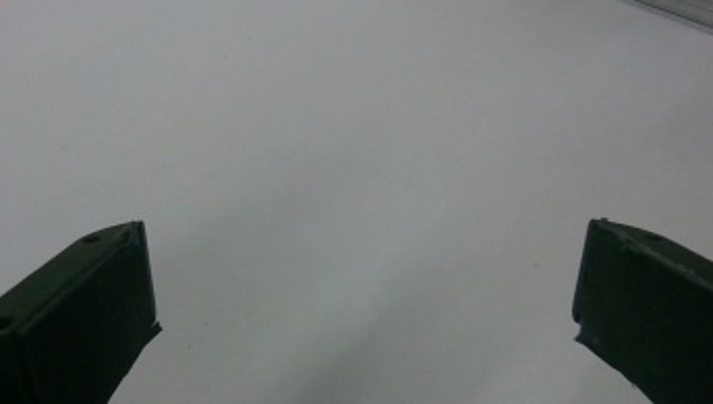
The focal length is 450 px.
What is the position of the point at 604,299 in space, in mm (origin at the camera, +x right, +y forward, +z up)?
(50, 93, -20)

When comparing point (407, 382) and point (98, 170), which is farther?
point (98, 170)

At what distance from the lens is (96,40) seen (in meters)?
0.264

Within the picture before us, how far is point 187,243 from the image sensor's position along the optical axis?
0.184m

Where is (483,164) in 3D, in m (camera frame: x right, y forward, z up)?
(0.060, 0.218, 0.018)

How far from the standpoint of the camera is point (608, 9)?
11.97 inches

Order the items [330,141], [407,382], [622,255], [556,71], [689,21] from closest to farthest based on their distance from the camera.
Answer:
[622,255], [407,382], [330,141], [556,71], [689,21]

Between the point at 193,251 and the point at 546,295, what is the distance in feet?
0.465

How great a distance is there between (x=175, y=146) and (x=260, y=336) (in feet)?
0.354

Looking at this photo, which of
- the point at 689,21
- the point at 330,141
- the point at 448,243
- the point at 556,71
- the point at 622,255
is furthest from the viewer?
the point at 689,21

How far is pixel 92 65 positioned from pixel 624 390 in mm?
298

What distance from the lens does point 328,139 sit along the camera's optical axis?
22.3 cm

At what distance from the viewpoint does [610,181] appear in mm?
217

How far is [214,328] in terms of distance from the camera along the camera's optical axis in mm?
163

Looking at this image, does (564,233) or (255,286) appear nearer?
(255,286)

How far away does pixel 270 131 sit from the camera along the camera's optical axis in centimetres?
22.5

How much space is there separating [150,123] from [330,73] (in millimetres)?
101

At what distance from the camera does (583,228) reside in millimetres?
200

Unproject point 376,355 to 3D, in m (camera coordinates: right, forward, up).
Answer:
(0.007, 0.161, -0.055)

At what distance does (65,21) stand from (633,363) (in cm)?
33.6

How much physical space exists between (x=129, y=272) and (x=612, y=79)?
0.274 metres

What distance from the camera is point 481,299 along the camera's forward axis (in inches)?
6.97
